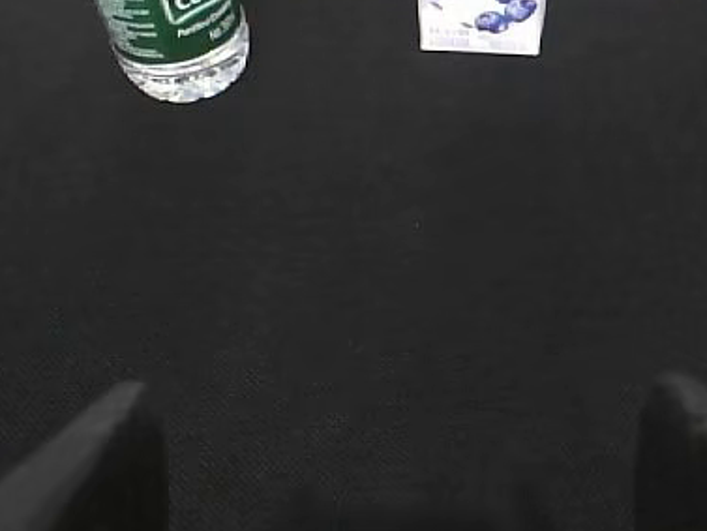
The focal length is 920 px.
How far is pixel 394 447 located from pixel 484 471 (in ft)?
0.091

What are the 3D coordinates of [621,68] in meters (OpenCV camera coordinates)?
(0.106, -0.078, 0.360)

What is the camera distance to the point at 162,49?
1.136 ft

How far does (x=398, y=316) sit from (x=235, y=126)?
11.1 cm

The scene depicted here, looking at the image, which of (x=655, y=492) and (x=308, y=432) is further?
(x=308, y=432)

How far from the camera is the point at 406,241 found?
0.322 m

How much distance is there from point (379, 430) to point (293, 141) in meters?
0.128

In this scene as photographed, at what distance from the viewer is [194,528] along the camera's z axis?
0.885 feet

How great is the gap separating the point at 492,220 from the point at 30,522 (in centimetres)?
25.2

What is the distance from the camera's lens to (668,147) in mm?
333

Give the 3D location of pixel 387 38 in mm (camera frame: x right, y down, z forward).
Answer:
(14, -95, 386)

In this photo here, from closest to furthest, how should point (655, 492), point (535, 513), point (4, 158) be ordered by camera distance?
1. point (655, 492)
2. point (535, 513)
3. point (4, 158)

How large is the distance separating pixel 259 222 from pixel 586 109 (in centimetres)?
13.2

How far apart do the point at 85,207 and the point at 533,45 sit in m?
0.185

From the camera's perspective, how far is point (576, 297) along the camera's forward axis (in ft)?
0.983

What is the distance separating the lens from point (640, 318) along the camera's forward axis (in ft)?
0.960

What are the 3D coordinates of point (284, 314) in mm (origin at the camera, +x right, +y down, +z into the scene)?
(-23, 16, 309)

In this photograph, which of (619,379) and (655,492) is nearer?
(655,492)

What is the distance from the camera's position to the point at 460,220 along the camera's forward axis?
324 mm

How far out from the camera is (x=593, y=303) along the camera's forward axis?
29.8cm

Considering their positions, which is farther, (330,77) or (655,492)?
(330,77)

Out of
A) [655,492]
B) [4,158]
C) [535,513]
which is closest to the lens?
[655,492]

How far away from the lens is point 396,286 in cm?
31.1
